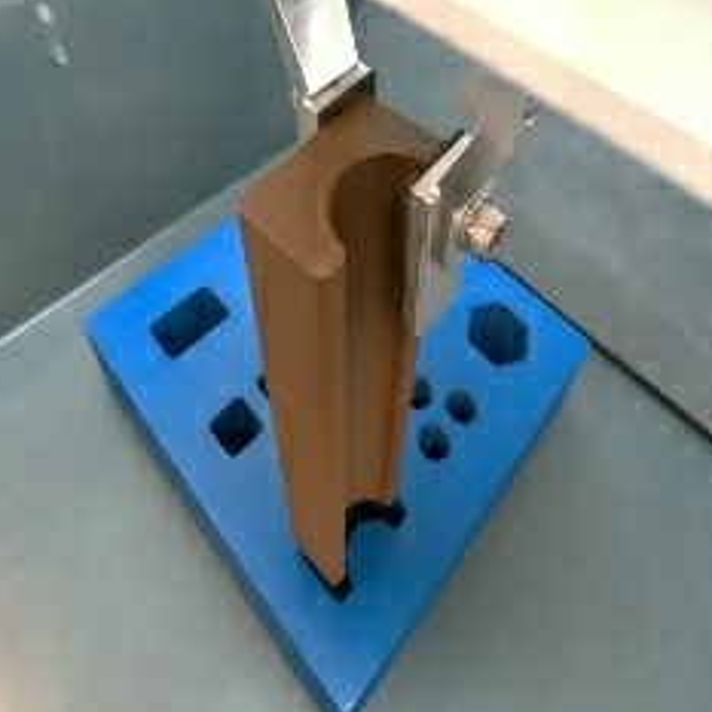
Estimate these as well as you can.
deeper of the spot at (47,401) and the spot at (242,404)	The spot at (47,401).
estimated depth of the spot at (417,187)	4.4 inches.
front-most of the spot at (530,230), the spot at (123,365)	The spot at (123,365).
